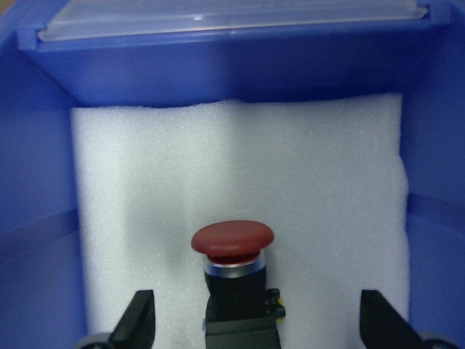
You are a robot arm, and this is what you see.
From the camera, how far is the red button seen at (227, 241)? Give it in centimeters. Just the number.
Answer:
15.3
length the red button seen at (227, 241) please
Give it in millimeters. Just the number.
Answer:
38
